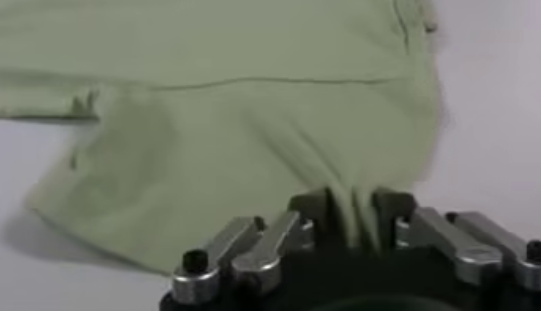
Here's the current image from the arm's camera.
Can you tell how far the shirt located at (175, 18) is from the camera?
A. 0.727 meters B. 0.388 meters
B. 0.388 meters
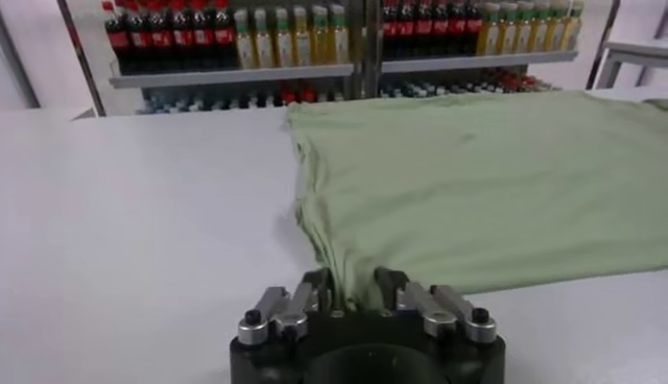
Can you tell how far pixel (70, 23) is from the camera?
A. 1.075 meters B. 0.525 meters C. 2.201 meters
A. 1.075 meters
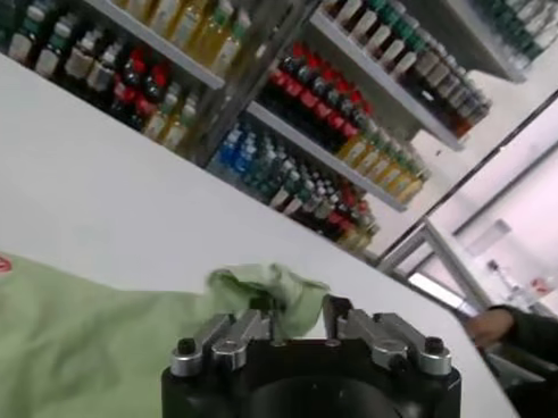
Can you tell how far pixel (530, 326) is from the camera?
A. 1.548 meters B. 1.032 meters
B. 1.032 meters
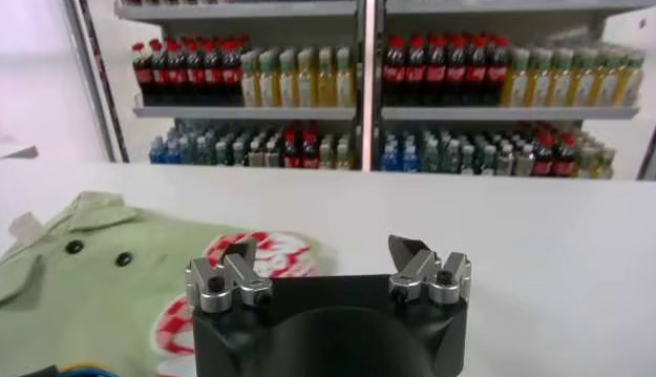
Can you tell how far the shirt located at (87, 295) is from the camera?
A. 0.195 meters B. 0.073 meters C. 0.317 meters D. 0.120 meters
C. 0.317 meters
